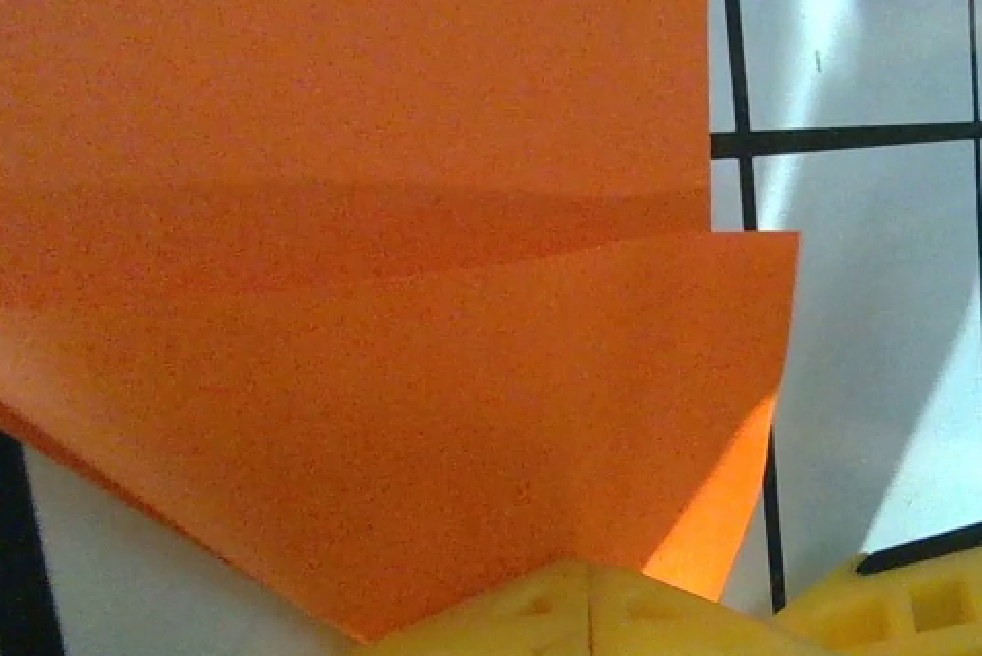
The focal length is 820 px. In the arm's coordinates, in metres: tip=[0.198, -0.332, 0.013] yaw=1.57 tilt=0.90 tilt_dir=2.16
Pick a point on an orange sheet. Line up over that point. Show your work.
Orange sheet: pixel (313, 112)
Going straight down, the gripper lands at: (553, 598)
Error right in the image ≈ -0.032 m
Error up in the image ≈ 0.052 m
Image right, in the arm's axes = (cos(yaw), sin(yaw)) = (cos(1.57), sin(1.57)) = (0.001, 1.000)
Image up, in the arm's axes = (-sin(yaw), cos(yaw)) = (-1.000, 0.001)
Move = error right × image right + error up × image up = -0.032 × (0.001, 1.000) + 0.052 × (-1.000, 0.001) = (-0.052, -0.032) m
New position = tip + move = (0.198, -0.332) + (-0.052, -0.032) = (0.146, -0.364) m
Length of the move = √((-0.052)² + (-0.032)²) = 0.061 m
Lined up before the move (within 0.02 m)? 0.061 ≥ 0.02, so no
